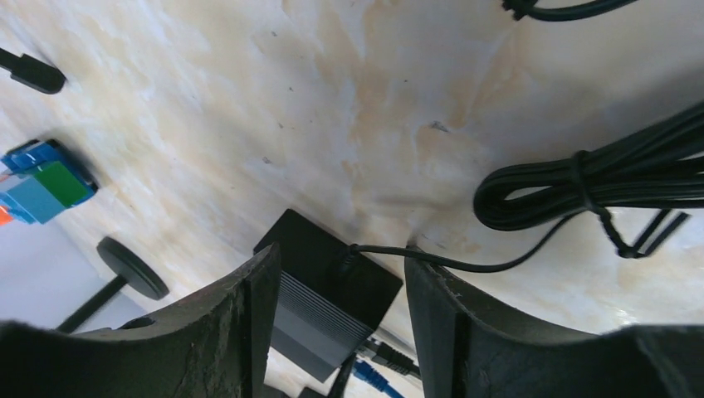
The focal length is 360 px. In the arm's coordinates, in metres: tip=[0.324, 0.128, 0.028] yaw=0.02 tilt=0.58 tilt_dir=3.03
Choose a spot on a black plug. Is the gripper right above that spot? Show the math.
Black plug: at (37, 75)
Spot straight below the gripper: (360, 229)
Offset right in the picture ≈ -0.203 m
Offset up in the picture ≈ 0.025 m
Picture right, in the arm's axes = (cos(yaw), sin(yaw)) = (cos(0.02), sin(0.02)) = (1.000, 0.020)
Picture up, in the arm's axes = (-sin(yaw), cos(yaw)) = (-0.020, 1.000)
Move = offset right × picture right + offset up × picture up = -0.203 × (1.000, 0.020) + 0.025 × (-0.020, 1.000) = (-0.204, 0.021) m
New position = tip + move = (0.324, 0.128) + (-0.204, 0.021) = (0.120, 0.149) m
Length of the move = √((-0.204)² + 0.021²) = 0.205 m
Lined up (within 0.02 m)? 0.205 ≥ 0.02, so no
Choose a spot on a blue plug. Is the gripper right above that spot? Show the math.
Blue plug: at (365, 373)
Spot straight below the gripper: (360, 229)
Offset right in the picture ≈ 0.016 m
Offset up in the picture ≈ -0.124 m
Picture right, in the arm's axes = (cos(yaw), sin(yaw)) = (cos(0.02), sin(0.02)) = (1.000, 0.020)
Picture up, in the arm's axes = (-sin(yaw), cos(yaw)) = (-0.020, 1.000)
Move = offset right × picture right + offset up × picture up = 0.016 × (1.000, 0.020) + (-0.124) × (-0.020, 1.000) = (0.018, -0.124) m
New position = tip + move = (0.324, 0.128) + (0.018, -0.124) = (0.342, 0.004) m
Length of the move = √(0.018² + (-0.124)²) = 0.125 m
Lined up (within 0.02 m)? 0.125 ≥ 0.02, so no
